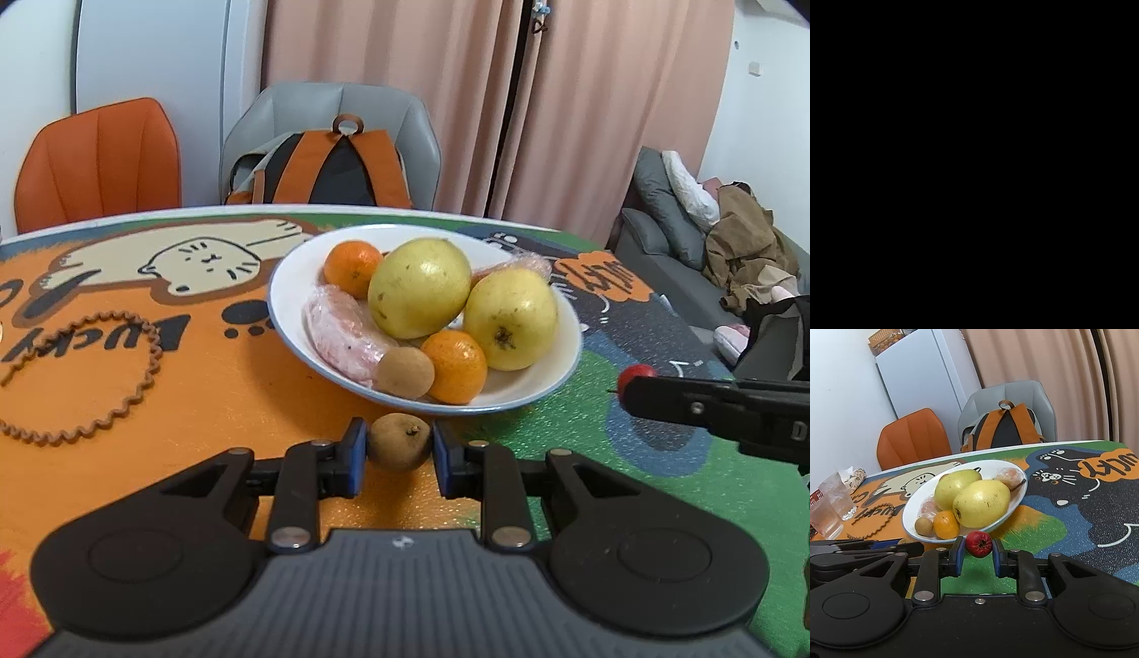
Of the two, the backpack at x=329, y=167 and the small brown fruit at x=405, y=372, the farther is the backpack.
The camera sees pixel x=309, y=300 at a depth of 235 millimetres.
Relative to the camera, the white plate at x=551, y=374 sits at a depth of 199 millimetres.
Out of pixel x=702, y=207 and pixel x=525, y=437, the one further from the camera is pixel x=702, y=207.
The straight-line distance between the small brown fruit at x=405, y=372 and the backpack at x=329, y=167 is 592 millimetres.
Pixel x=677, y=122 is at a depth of 1439 millimetres.
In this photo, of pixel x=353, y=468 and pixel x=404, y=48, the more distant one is pixel x=404, y=48.
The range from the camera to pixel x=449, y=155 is 1443 millimetres.
